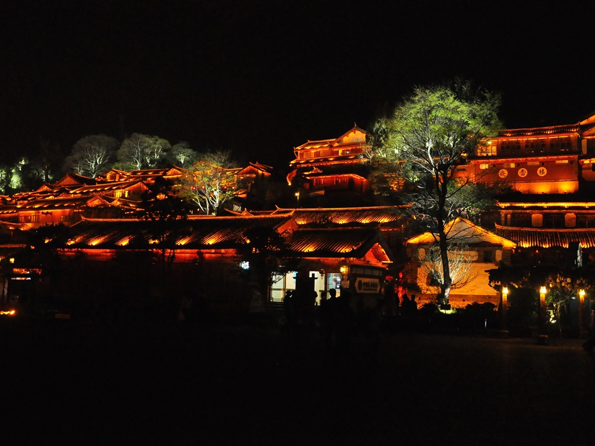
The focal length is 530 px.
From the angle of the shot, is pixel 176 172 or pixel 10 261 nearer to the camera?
pixel 10 261

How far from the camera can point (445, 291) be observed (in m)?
26.5

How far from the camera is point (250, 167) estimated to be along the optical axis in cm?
6150

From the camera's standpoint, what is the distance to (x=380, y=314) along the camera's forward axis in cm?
1354

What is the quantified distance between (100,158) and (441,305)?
62.3m

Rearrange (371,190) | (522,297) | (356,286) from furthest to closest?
(371,190) → (356,286) → (522,297)

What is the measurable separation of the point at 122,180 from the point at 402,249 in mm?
36895

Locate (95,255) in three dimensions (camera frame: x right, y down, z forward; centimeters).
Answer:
(-1429, 228, 3775)

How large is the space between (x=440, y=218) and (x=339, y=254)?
6899mm

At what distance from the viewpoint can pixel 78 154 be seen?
76.4 metres

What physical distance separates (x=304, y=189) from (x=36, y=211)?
30.9m

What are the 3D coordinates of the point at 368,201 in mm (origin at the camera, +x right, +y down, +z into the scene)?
(7291, -2250, 55094)

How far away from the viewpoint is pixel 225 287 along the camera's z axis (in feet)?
101

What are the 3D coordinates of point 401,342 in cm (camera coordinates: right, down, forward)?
(350, 403, 1800)

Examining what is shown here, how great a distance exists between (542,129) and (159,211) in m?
37.9

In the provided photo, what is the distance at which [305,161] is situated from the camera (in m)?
62.0

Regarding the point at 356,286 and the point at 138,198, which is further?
the point at 138,198

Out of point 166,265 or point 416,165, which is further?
point 166,265

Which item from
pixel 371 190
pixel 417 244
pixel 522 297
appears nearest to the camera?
pixel 522 297

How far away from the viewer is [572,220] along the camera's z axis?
44031 mm

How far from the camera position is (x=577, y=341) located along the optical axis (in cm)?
2131

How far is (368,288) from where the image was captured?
33.3 metres

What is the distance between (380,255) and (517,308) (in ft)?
39.3
